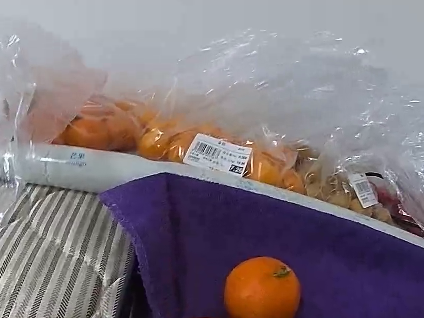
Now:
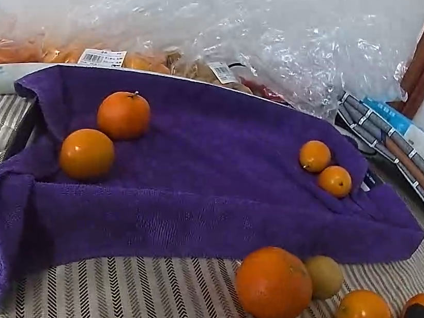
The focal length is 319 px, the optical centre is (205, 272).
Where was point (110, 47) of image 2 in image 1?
[228, 135]
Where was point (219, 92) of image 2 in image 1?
[366, 236]
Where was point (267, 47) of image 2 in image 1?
[410, 156]
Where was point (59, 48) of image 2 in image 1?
[162, 128]
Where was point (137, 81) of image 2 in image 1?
[270, 211]
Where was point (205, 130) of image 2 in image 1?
[350, 298]
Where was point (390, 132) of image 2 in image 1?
out of view
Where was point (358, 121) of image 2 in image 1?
out of view
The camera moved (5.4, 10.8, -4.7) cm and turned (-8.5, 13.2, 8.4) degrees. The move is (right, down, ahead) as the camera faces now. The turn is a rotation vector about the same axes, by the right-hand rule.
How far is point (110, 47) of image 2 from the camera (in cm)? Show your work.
In image 1: (228, 135)
Lens distortion: too large to triangulate
Estimated depth ≈ 31.2 cm
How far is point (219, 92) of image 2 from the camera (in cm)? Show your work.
In image 1: (366, 236)
Lens distortion: too large to triangulate
Estimated depth ≈ 30.0 cm
